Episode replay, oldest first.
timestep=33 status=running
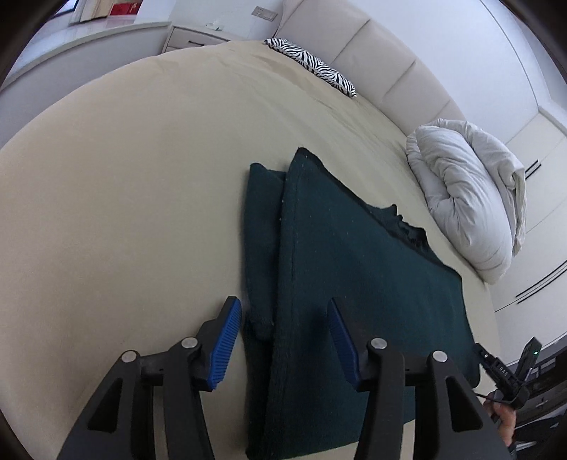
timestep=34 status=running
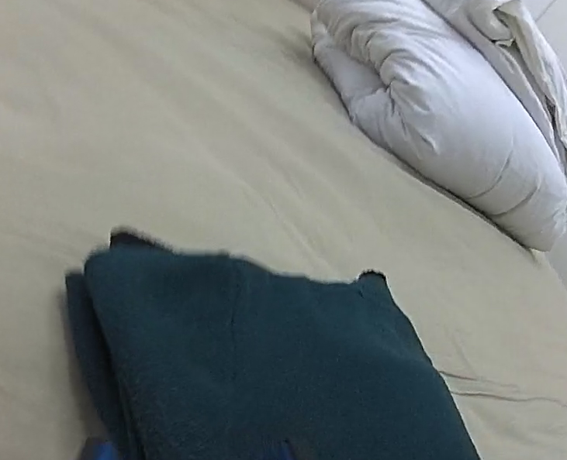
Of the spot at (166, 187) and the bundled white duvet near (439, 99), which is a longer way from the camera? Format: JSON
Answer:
{"value": "bundled white duvet near (439, 99)"}
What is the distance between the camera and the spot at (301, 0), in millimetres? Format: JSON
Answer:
{"value_mm": 1730}
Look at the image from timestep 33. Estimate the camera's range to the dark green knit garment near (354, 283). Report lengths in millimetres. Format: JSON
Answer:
{"value_mm": 170}
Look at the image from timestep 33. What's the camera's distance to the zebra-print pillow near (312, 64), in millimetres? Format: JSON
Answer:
{"value_mm": 846}
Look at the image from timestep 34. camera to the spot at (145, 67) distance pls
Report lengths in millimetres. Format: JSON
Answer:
{"value_mm": 470}
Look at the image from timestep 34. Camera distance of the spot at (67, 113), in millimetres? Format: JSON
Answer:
{"value_mm": 325}
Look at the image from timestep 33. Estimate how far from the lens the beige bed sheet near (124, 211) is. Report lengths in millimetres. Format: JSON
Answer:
{"value_mm": 109}
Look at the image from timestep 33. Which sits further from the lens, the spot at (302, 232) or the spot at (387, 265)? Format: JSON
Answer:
{"value": "spot at (387, 265)"}
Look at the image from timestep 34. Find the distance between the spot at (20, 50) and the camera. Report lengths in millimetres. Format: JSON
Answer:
{"value_mm": 359}
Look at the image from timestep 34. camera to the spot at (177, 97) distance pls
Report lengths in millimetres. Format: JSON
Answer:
{"value_mm": 456}
